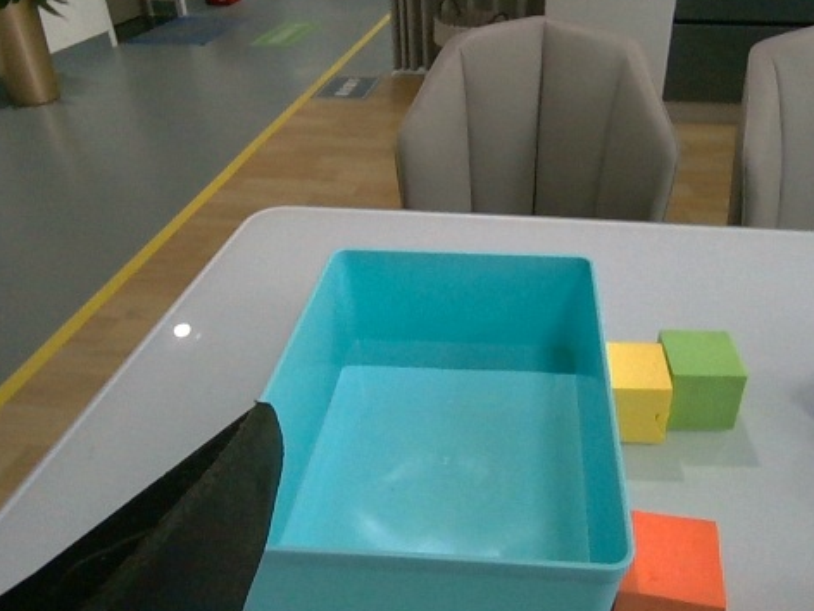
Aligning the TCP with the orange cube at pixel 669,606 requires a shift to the right.
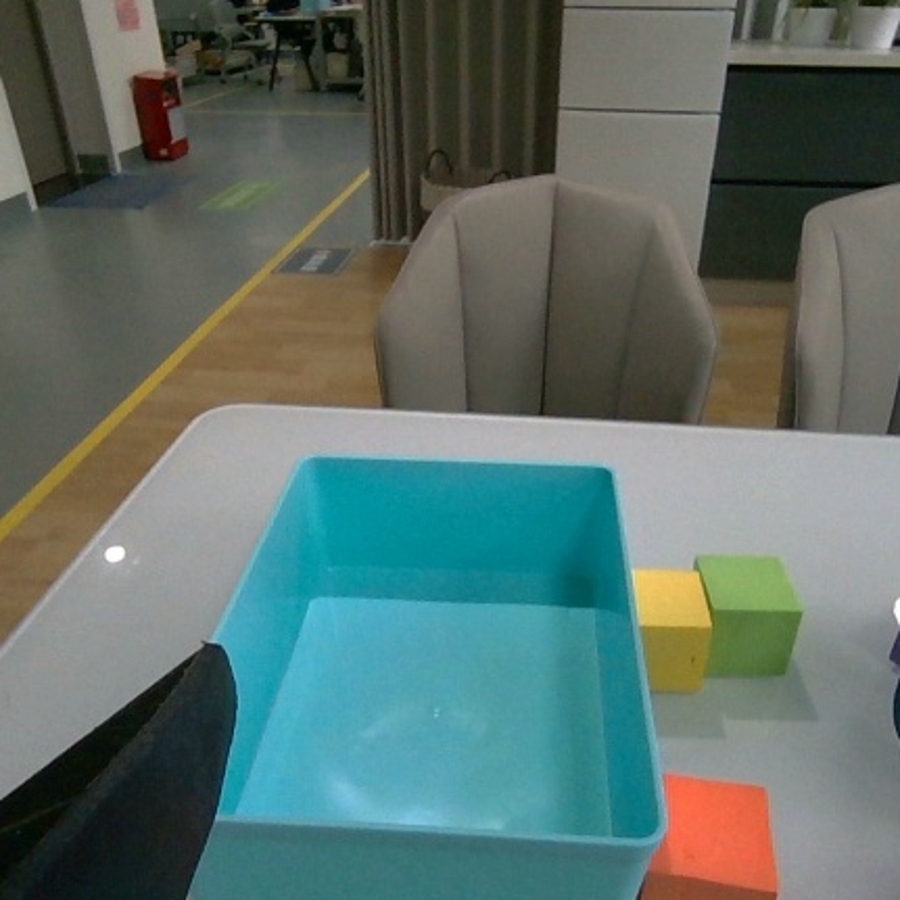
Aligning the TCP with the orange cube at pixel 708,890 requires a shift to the right.
